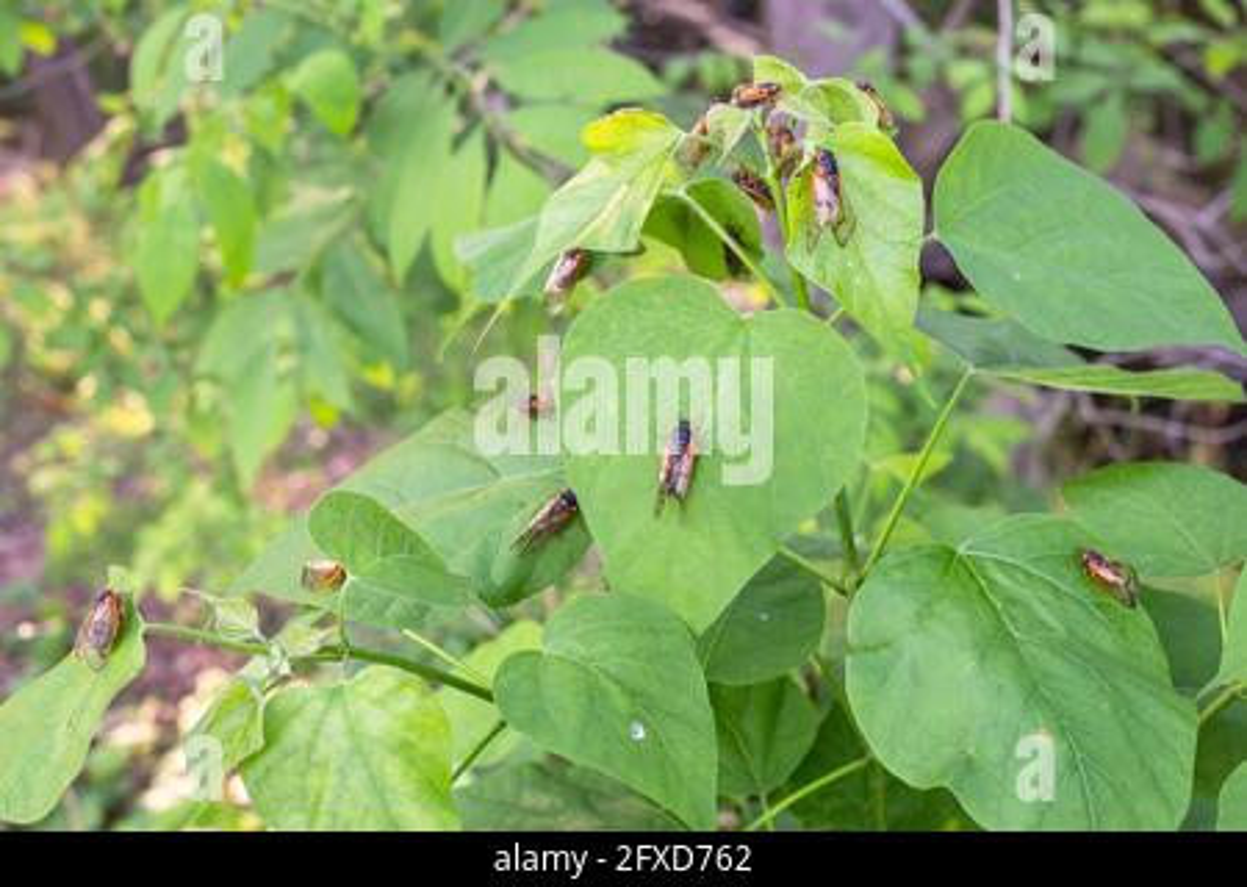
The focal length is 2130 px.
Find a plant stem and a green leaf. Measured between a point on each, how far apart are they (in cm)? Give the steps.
Plant stem: at (322, 655), depth ~ 78.7 cm
Green leaf: at (713, 505), depth ~ 75.7 cm
Gap in the image plane ~ 15.4 cm
Depth gap = 78.7 - 75.7 = 3.0 cm
Distance = sqrt(gap in the image plane**2 + depth gap**2) = sqrt(15.4**2 + 3.0**2) = 15.7 cm
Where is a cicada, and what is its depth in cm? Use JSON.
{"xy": [829, 198], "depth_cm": 76.4}
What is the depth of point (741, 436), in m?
0.76
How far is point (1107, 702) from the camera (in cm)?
76.4
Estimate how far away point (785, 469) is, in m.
0.75
